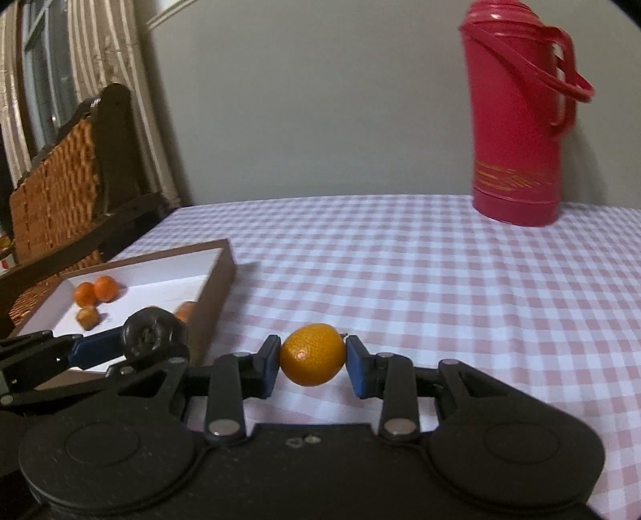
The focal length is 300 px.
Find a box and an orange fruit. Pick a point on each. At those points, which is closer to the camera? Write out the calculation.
Box: pixel (212, 288), depth: about 28.2 cm
Orange fruit: pixel (313, 354), depth: about 12.4 cm
Depths: 12.4 < 28.2
Closer to the camera: orange fruit
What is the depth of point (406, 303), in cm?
25.9
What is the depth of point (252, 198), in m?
0.666
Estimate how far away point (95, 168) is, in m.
0.556
